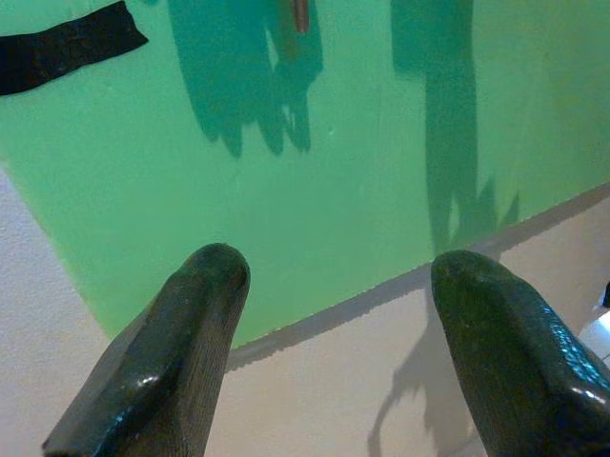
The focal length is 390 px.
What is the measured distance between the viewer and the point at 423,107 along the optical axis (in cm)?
22.1

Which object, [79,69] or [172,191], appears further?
[172,191]

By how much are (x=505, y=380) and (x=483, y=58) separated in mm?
213

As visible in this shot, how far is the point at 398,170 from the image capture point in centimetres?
23.5

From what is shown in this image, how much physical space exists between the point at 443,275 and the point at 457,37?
6.69 inches

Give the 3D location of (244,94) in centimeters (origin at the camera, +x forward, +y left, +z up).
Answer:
(17.1, 2.9, 6.1)

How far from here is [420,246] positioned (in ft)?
0.914

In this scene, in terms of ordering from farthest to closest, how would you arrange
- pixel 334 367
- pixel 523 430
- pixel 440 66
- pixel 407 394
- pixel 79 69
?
pixel 407 394
pixel 334 367
pixel 440 66
pixel 79 69
pixel 523 430

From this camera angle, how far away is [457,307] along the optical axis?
0.286 ft

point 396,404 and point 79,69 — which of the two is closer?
point 79,69

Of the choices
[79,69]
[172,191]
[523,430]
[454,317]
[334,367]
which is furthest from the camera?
[334,367]

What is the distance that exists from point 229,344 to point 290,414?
10.35 inches

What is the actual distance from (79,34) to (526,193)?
1.016 feet

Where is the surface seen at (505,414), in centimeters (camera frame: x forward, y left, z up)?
(6.9, -3.5, -3.3)

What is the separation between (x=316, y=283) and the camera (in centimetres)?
24.9

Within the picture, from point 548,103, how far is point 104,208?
0.287m

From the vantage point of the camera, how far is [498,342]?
7.0 centimetres

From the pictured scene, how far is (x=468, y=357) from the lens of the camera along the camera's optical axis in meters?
0.083

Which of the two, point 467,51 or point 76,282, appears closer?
point 76,282

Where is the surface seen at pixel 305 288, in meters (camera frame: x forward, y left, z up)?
(0.246, 0.002, -0.036)

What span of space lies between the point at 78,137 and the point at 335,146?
0.119 meters

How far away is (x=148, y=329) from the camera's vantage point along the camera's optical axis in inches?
2.52

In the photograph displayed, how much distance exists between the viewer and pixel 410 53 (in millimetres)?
201
